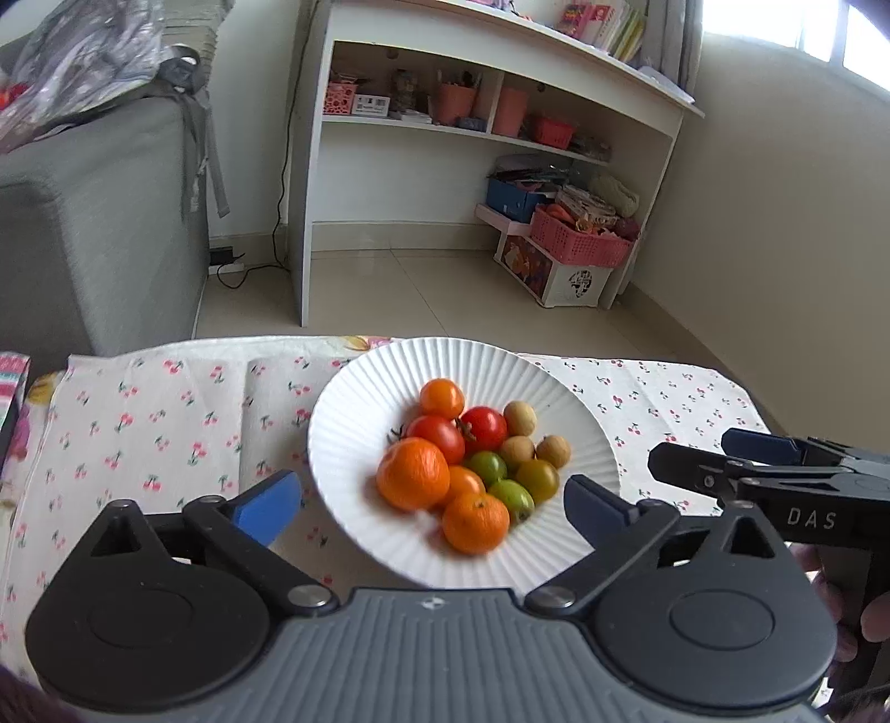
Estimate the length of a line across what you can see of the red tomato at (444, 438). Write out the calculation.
Physical size ~ 3.9 cm
Endpoints: (414, 419), (464, 452)
Size in the image = sqrt((464 - 414)**2 + (452 - 419)**2) = 60 px
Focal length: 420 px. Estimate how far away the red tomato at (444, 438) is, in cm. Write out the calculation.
Depth = focal length * physical size / size in the image = 420 * 3.9 / 60 = 27.3 cm
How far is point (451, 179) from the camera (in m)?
1.226
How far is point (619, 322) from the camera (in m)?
1.234
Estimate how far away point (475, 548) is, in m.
0.216
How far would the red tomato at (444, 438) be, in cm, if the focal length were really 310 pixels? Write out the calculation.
Depth = focal length * physical size / size in the image = 310 * 3.9 / 60 = 20.1 cm
